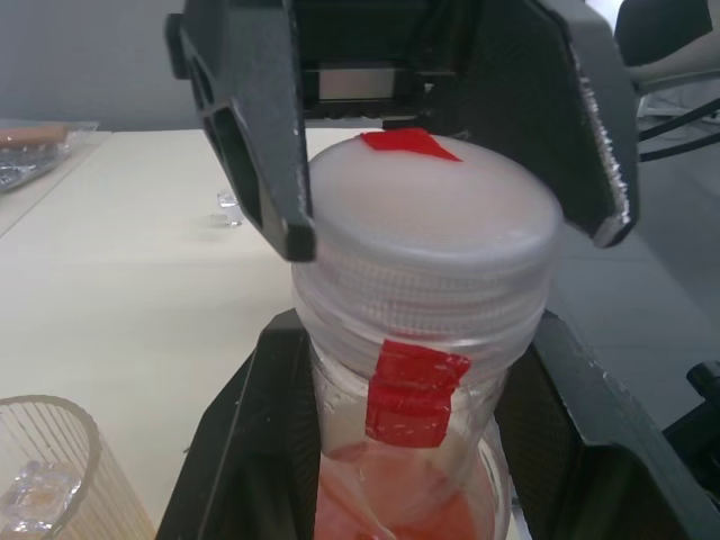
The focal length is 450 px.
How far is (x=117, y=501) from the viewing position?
0.15 meters

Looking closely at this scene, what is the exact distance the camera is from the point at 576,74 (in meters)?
0.06

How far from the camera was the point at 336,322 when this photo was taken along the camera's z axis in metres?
0.06

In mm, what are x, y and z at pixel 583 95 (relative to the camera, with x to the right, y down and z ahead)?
(31, -25, 61)

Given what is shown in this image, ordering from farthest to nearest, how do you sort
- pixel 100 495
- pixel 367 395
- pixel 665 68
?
pixel 665 68, pixel 100 495, pixel 367 395

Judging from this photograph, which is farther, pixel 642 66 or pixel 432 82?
pixel 642 66

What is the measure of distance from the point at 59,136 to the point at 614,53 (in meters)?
0.62

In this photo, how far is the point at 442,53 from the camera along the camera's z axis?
94 mm

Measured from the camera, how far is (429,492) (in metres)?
0.07

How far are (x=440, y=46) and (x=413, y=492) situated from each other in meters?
0.09

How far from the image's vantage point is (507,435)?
0.07 m

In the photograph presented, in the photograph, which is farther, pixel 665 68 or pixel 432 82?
pixel 665 68

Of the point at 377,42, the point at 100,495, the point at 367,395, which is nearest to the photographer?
the point at 367,395

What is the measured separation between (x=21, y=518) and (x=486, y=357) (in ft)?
0.64

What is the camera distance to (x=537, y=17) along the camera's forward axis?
6.8 cm

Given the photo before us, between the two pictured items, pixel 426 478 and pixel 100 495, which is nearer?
pixel 426 478

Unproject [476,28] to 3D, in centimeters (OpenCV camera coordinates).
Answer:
(2.3, -4.7, 8.6)

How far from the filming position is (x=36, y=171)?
1.574 ft

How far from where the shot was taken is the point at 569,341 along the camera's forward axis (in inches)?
2.60

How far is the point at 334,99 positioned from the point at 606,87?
0.06 meters

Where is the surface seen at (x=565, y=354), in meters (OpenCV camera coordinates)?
(0.030, 0.012, 0.063)

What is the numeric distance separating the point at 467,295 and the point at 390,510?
0.154 ft

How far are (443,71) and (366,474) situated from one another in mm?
83
